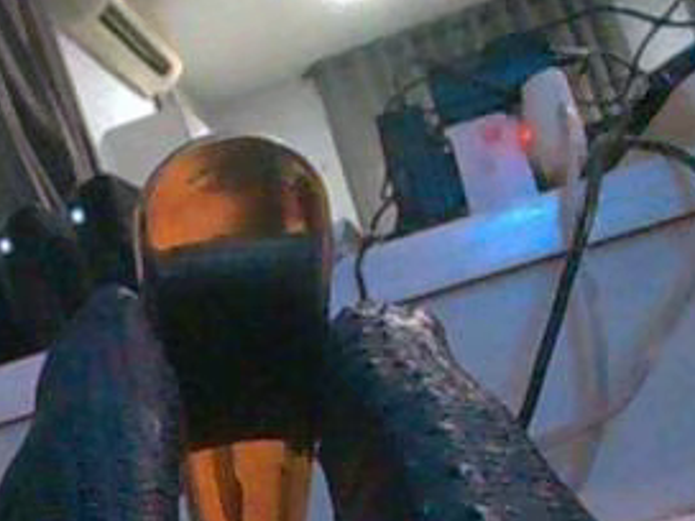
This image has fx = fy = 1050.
The range from the camera to the point at column 305, row 450 is 109 mm.
The range from the camera to the point at column 655, row 118 is 615 mm.
The range from the camera to the point at column 415, row 139 is 683 mm.
The range from the camera to the point at column 100, row 315 is 96 mm.
The range from the camera to the point at column 650, row 430 is 609 mm.
The range from the camera to the point at column 563, row 98 is 618 mm.
In camera coordinates, the point at column 430, row 471 has a depth of 72 mm.
